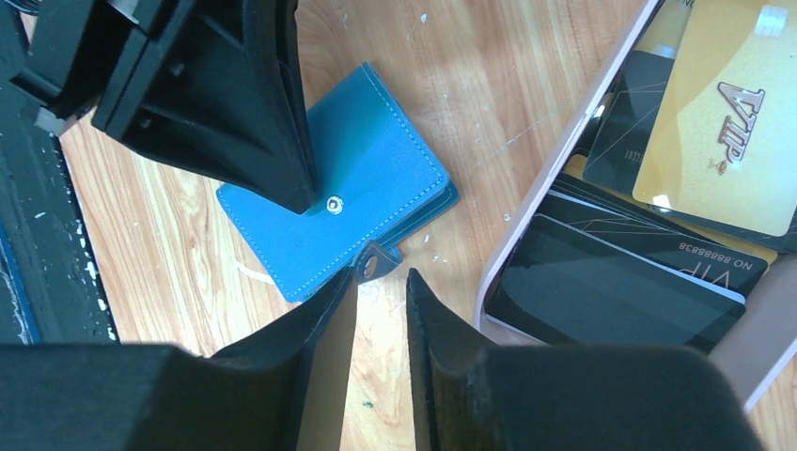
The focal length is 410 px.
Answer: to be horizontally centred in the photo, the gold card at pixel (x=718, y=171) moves left.
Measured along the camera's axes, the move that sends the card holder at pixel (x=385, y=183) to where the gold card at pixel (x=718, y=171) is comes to 12.5 centimeters to the right, 0.2 centimeters up and 3.2 centimeters back.
